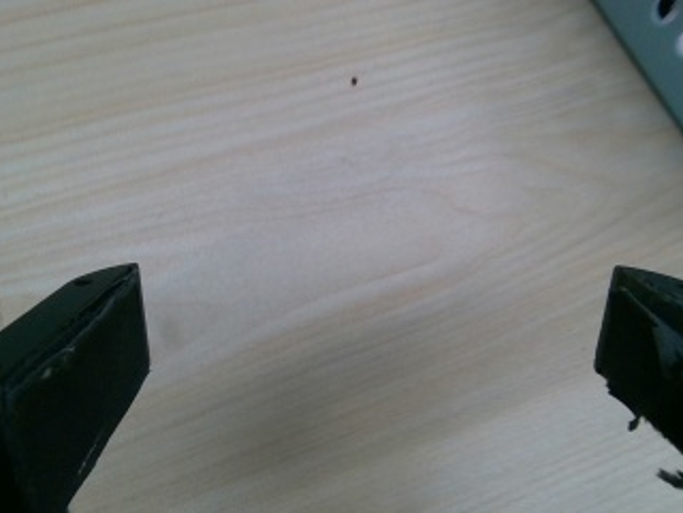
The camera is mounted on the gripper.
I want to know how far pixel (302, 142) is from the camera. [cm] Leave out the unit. 16.6
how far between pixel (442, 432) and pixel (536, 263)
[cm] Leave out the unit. 6.4
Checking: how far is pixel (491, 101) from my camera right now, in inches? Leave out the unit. 6.9
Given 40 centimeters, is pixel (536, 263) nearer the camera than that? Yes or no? Yes
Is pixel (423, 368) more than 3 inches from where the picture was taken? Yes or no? Yes
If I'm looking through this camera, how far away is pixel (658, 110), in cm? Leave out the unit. 17.9
